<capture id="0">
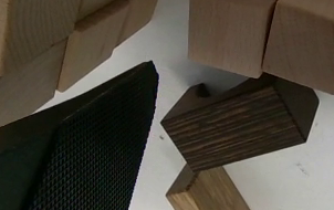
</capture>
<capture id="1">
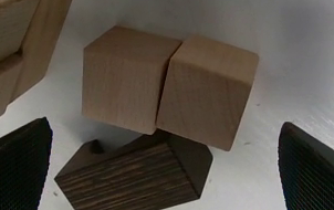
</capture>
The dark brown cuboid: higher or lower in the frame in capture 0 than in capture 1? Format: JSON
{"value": "higher"}
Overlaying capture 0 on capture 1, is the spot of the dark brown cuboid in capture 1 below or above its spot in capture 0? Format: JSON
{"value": "below"}
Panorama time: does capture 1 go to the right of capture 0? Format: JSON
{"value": "yes"}
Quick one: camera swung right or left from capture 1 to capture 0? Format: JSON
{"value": "left"}
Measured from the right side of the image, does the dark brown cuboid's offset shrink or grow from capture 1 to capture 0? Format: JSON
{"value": "shrink"}
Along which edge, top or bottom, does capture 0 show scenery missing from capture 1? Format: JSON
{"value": "bottom"}
